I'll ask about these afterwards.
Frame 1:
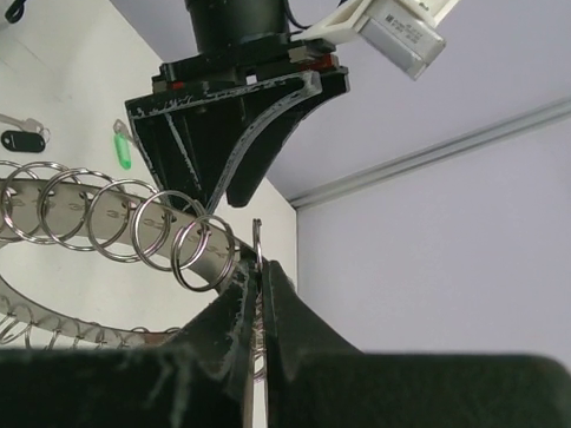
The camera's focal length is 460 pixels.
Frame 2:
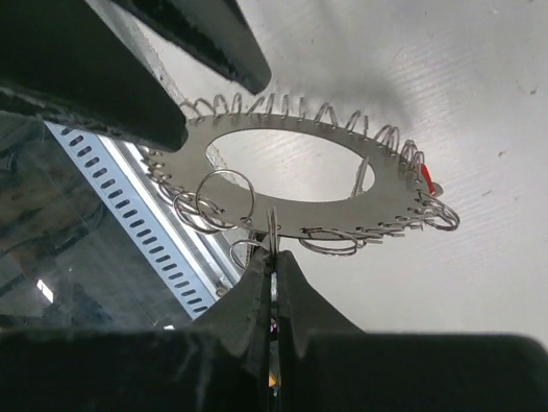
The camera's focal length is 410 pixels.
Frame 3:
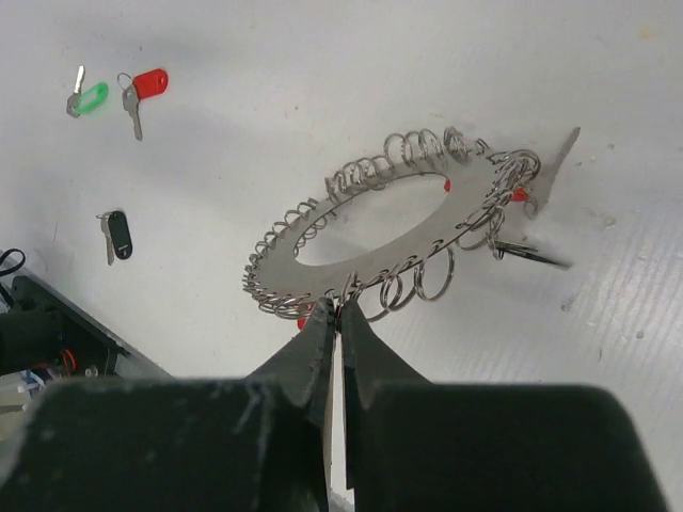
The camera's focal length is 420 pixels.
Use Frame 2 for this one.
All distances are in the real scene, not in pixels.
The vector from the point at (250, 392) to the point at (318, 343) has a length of 2 cm.
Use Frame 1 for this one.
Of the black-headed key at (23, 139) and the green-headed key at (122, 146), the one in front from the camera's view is the black-headed key.
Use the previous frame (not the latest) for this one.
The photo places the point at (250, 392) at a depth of 5 cm.
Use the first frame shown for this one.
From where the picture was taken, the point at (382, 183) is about 102 cm away.
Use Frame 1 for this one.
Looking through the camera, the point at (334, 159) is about 102 cm away.
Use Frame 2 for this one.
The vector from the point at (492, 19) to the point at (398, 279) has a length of 20 cm.
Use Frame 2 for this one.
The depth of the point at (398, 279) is 34 cm.
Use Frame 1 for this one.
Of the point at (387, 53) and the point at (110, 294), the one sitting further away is the point at (110, 294).
